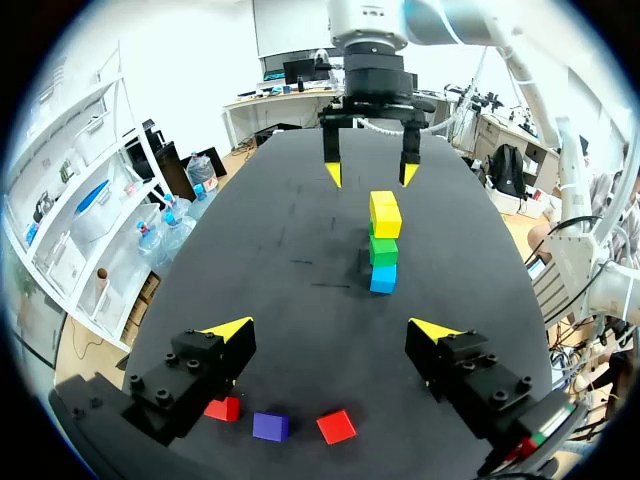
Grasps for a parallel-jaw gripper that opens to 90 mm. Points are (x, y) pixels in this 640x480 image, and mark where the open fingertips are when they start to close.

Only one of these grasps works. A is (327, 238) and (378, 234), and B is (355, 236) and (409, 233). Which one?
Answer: B

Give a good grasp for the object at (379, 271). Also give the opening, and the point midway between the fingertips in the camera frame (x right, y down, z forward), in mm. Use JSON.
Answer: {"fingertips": [[362, 234], [404, 235]], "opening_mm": 55, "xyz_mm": [69, -12, 262]}

